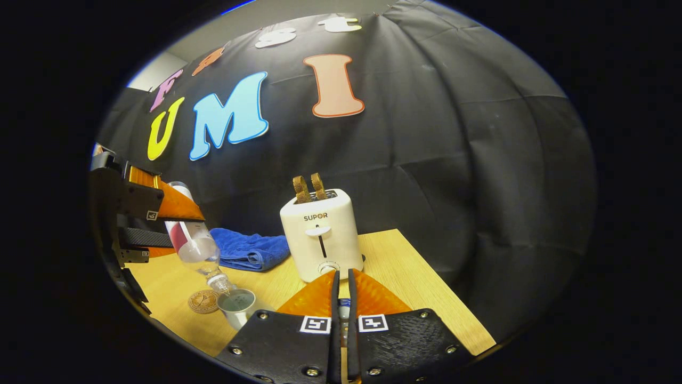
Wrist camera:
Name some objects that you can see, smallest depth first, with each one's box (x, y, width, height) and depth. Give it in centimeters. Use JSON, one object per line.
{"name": "white toaster", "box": [280, 189, 83, 93], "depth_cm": 24.7}
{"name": "blue towel", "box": [209, 228, 80, 43], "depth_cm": 32.4}
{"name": "colorful letter sign", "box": [189, 71, 80, 90], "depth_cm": 40.3}
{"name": "colorful letter sign", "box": [304, 54, 60, 64], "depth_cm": 43.6}

